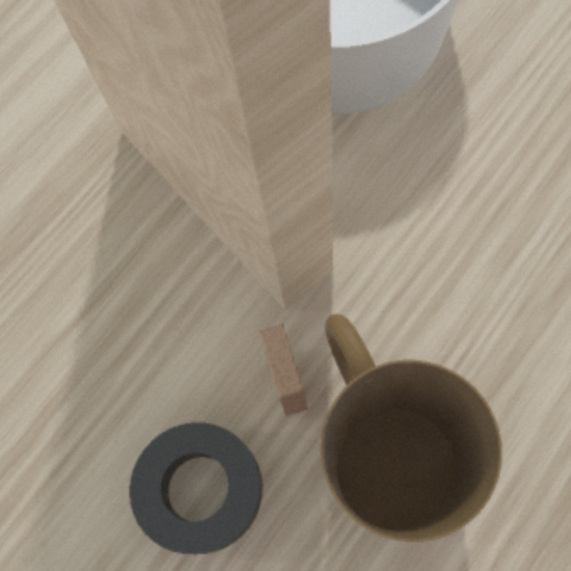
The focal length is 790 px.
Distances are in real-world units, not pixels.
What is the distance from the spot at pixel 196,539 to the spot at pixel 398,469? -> 102 millimetres.
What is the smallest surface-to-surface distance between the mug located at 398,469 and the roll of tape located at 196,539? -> 35 millimetres.
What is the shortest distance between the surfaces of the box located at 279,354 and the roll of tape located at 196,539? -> 25 millimetres.
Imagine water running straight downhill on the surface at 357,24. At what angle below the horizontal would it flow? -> 0°.
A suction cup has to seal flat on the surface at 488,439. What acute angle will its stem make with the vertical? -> 87°.
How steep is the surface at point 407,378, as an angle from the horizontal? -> 87°.
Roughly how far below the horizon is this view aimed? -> 71°.
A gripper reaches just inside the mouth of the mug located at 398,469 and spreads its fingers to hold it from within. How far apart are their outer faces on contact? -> 69 millimetres.
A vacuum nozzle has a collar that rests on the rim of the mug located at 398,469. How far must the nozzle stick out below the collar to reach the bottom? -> 82 millimetres.
